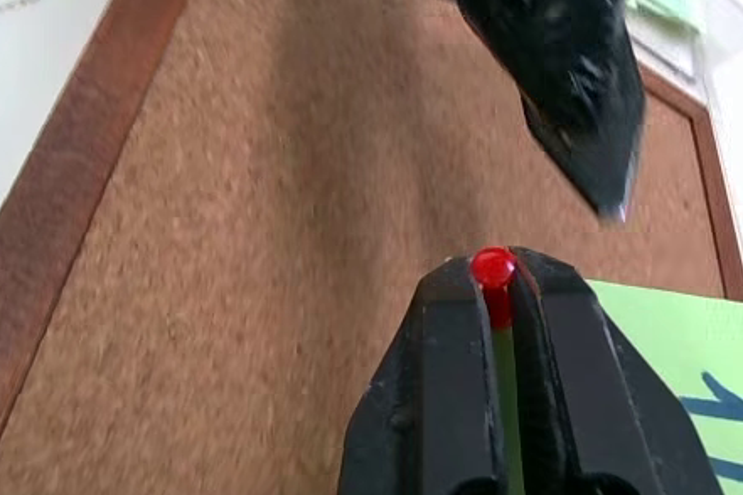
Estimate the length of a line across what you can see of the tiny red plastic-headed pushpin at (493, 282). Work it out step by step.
Actual span ≈ 1.1 cm
Edges: (493, 248), (493, 329)
Span in the image = 329 − 248 = 81 px
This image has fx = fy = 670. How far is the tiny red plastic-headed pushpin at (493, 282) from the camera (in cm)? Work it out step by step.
Depth = focal length × actual span / span in the image = 670 × 1.1 / 81 = 9.1 cm
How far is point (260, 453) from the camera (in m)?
0.152
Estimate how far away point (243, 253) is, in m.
0.171
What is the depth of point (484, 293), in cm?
9.2
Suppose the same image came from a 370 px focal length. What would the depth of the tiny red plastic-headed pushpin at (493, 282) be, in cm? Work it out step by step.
Depth = focal length × actual span / span in the image = 370 × 1.1 / 81 = 5.0 cm
